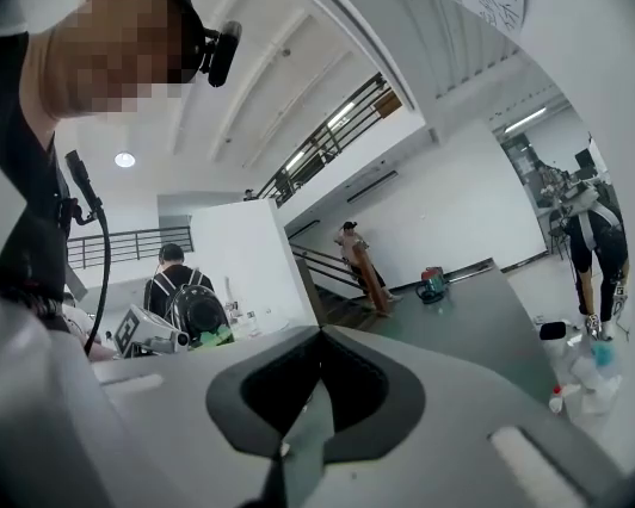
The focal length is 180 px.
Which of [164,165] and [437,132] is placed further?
[164,165]

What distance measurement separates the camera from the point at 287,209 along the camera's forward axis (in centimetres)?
398.8

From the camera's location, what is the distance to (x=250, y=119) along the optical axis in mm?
5147

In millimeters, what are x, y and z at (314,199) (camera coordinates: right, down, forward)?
(-62, -1064, 3415)

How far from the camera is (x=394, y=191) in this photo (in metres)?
3.556

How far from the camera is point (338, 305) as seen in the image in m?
3.103

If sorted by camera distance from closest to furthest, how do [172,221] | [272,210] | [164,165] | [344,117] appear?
[272,210]
[344,117]
[164,165]
[172,221]

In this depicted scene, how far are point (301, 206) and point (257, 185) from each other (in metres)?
4.868

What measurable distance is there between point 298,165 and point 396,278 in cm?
350.3

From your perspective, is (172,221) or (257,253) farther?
(172,221)

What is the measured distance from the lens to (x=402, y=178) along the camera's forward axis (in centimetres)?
337.7

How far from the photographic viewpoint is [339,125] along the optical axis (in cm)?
302.5

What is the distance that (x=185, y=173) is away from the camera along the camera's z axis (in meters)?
5.521

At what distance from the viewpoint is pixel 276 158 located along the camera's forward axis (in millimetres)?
7413

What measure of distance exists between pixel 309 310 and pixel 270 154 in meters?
7.470

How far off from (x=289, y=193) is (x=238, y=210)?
225.1cm

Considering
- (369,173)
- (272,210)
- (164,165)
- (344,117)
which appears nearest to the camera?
(272,210)

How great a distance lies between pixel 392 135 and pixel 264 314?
9.785 ft

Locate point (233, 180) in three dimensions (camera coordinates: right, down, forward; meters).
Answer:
(-3.530, -3.017, 6.763)

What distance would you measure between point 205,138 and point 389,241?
7208 millimetres

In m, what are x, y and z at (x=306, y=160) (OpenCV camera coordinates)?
(-0.261, -2.069, 3.667)

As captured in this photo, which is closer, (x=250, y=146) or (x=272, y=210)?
(x=272, y=210)

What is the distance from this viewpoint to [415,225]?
11.222 feet
